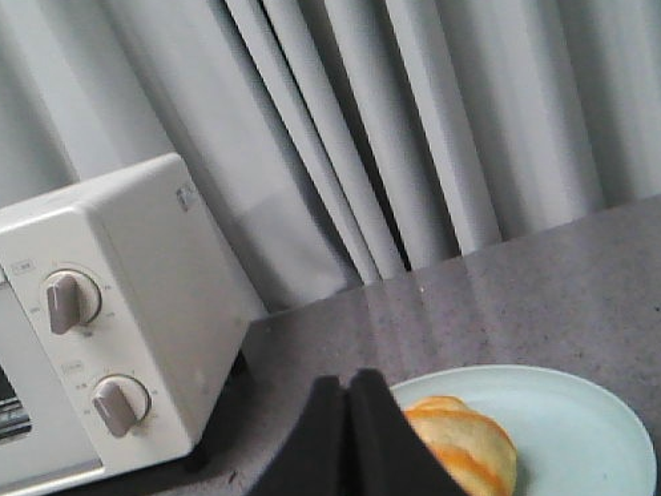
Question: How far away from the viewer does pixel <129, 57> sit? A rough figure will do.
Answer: 70 centimetres

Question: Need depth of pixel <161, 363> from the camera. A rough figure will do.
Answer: 42 centimetres

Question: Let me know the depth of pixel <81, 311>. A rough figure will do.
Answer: 41 centimetres

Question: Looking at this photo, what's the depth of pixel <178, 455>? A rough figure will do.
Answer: 43 centimetres

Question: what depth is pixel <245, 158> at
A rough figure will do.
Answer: 71 centimetres

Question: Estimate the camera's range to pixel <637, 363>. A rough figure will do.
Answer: 40 centimetres

